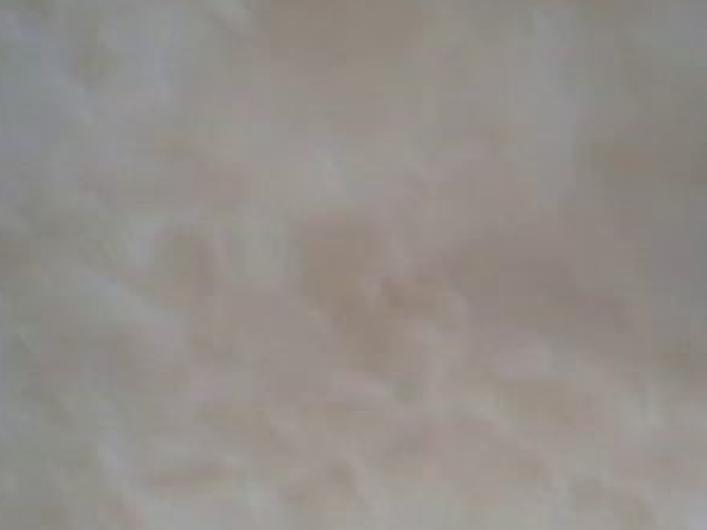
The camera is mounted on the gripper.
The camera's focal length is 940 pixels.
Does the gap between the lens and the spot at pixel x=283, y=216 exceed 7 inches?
Yes

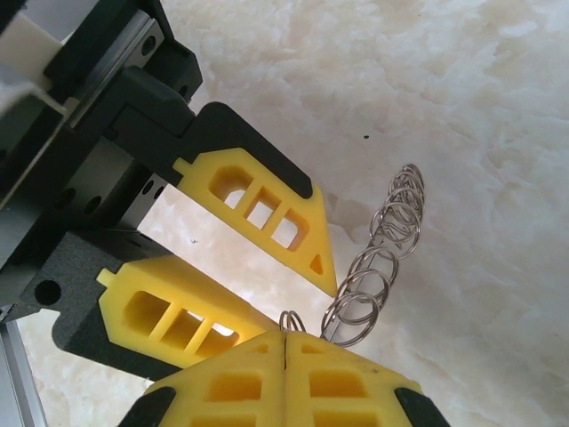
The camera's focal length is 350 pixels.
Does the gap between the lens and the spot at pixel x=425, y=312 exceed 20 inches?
No

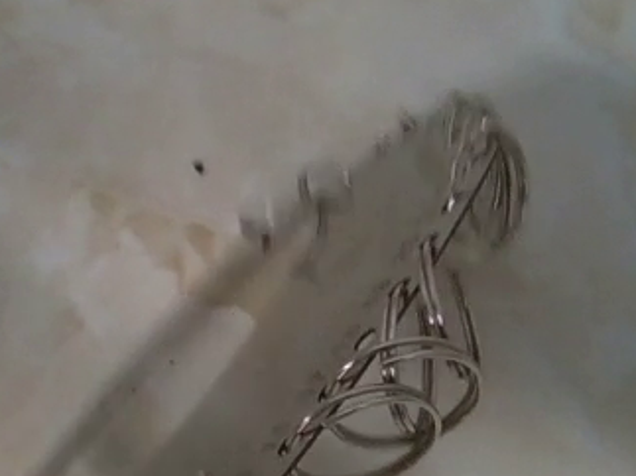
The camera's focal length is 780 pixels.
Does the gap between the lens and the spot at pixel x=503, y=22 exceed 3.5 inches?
Yes

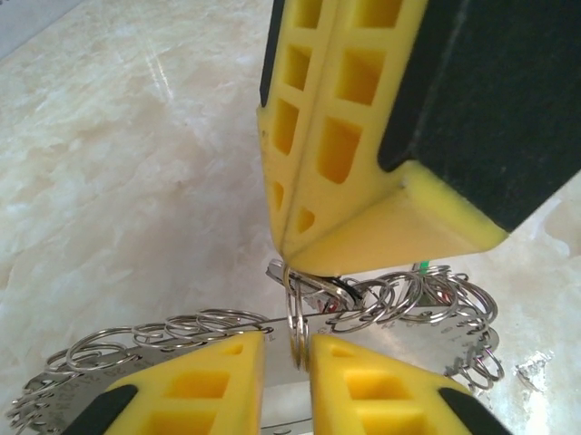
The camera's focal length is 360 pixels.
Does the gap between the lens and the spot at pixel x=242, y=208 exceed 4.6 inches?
Yes

